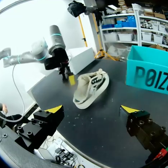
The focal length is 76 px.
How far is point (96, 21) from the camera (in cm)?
167.1
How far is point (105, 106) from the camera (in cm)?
32.4
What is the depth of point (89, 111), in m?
0.323
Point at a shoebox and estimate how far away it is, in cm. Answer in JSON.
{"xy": [156, 76], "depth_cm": 25.8}
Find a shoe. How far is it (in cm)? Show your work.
Pixel: (91, 88)
Endpoints: (78, 76), (98, 96)
Span in pixels = sqrt((98 - 78)^2 + (96 - 76)^2) = 28 px
True span ≈ 14.2 cm
Depth = focal length * true span / span in pixels = 76 * 14.2 / 28 = 38.5 cm
